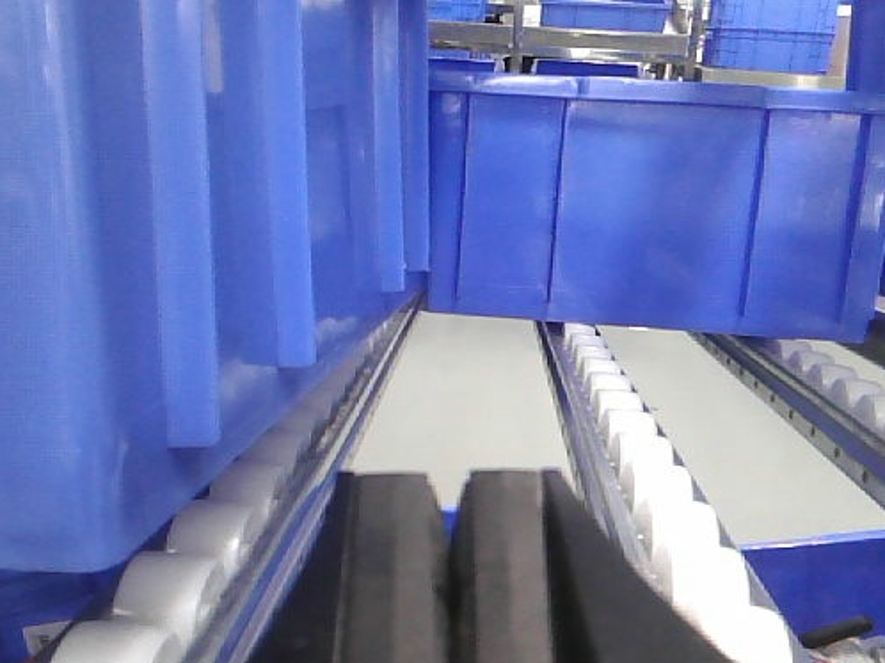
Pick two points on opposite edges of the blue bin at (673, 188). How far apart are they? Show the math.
True size ~ 16.5 cm
Edge pixels: (664, 326), (681, 83)
Apparent size = sqrt((681 - 664)**2 + (326 - 83)**2) = 244 px
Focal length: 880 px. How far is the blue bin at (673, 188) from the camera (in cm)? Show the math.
Depth = focal length * true size / apparent size = 880 * 16.5 / 244 = 59.5 cm
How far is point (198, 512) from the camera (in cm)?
30.8
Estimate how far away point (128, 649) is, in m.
0.24
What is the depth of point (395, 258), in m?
0.45
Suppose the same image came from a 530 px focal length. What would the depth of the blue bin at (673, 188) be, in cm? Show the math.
Depth = focal length * true size / apparent size = 530 * 16.5 / 244 = 35.8 cm
